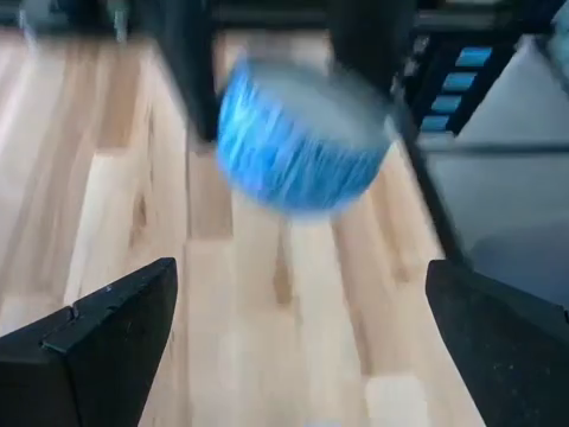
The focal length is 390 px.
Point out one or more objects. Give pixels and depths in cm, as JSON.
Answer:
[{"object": "blue cup", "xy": [295, 136], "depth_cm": 10.8}]

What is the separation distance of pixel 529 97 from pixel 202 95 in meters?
2.10

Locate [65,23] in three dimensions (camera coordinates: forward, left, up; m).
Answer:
(0.449, 0.263, 0.229)

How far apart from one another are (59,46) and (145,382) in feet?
1.62

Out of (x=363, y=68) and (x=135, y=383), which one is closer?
(x=135, y=383)

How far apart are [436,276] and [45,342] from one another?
0.09 meters

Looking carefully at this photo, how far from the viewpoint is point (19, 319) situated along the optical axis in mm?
273

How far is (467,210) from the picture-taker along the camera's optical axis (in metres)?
1.37

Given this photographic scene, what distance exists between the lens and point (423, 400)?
0.28 m

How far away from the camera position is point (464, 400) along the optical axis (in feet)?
0.92

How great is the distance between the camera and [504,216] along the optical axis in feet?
4.52

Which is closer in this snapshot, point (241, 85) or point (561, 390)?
point (561, 390)

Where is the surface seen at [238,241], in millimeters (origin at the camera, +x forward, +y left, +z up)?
(331, 40, -24)

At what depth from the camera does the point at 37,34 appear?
0.45 metres

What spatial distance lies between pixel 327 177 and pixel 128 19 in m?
0.46

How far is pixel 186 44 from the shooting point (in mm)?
116

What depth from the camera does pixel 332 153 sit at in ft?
0.36

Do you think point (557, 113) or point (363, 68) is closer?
point (363, 68)
